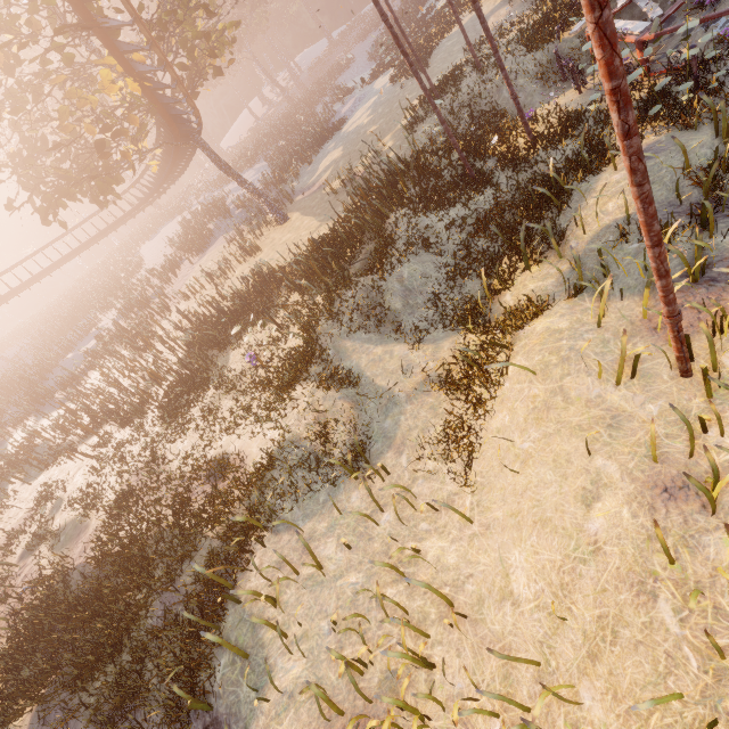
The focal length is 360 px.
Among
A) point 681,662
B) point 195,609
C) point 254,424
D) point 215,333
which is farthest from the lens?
point 215,333

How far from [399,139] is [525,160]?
9.15 m

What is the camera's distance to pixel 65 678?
846cm

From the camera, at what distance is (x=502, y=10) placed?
20.8 metres

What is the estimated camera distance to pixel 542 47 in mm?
14258

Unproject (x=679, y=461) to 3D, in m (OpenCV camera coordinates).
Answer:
(4.14, 1.28, 4.79)

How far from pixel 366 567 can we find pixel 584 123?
1377 centimetres

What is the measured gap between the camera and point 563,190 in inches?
388

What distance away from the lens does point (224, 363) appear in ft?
49.2

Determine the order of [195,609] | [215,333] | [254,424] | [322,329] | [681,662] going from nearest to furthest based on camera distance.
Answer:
[681,662], [195,609], [254,424], [322,329], [215,333]

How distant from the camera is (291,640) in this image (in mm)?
6625

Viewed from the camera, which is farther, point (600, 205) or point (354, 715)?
point (600, 205)

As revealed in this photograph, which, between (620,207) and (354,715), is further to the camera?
(620,207)

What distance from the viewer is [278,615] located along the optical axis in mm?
7004

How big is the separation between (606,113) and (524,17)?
40.0ft

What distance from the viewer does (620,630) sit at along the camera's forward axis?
4391 mm

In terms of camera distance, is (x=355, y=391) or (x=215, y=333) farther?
(x=215, y=333)

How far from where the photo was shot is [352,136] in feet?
85.3

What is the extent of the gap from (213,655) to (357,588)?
2977 millimetres

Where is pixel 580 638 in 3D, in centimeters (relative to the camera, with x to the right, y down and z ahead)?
(276, 350, 466)

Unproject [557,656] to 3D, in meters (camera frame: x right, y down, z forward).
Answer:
(2.52, 3.82, 4.77)

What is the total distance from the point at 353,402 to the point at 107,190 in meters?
17.7

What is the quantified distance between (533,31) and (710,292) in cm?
1599
